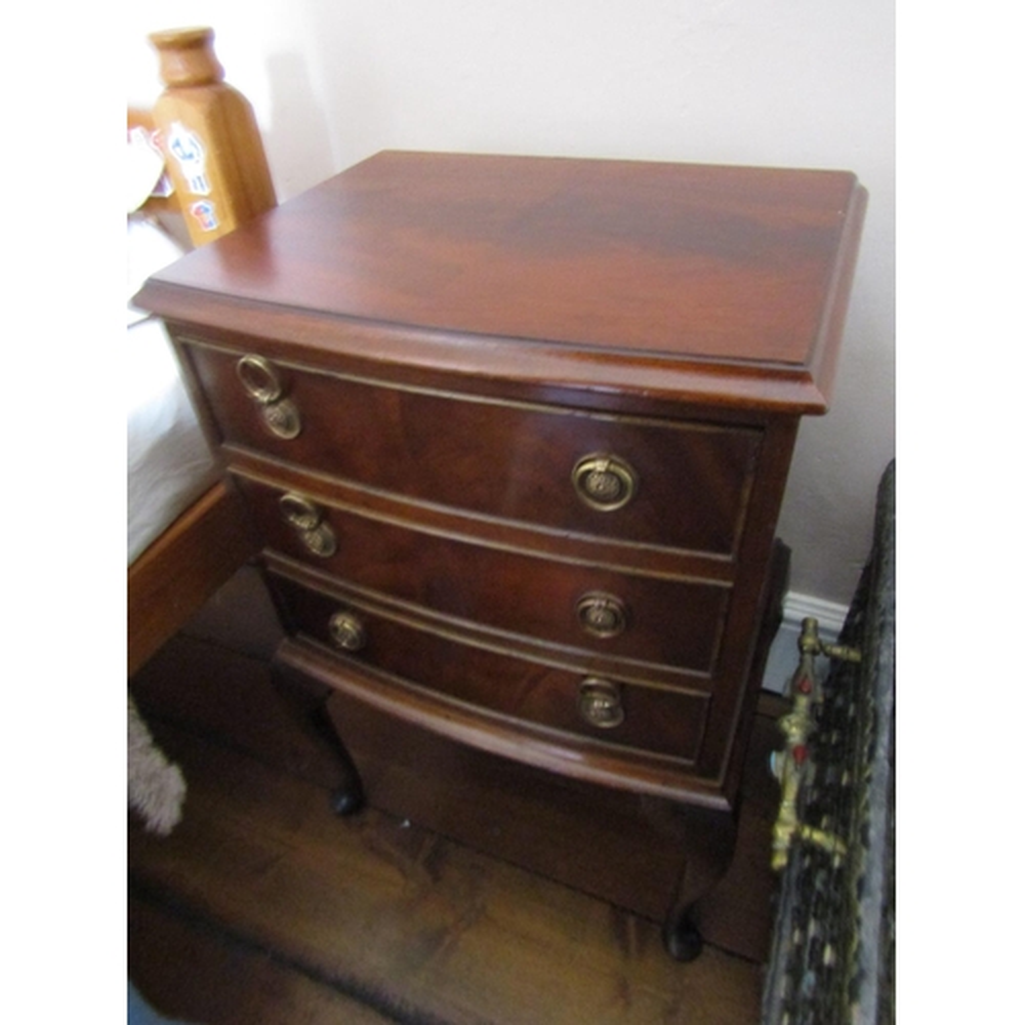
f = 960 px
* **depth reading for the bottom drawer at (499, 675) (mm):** 815
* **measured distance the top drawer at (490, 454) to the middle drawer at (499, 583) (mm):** 125
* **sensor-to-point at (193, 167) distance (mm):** 911
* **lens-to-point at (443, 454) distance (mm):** 682
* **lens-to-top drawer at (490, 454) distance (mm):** 662
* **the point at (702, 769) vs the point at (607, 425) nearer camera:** point at (607, 425)
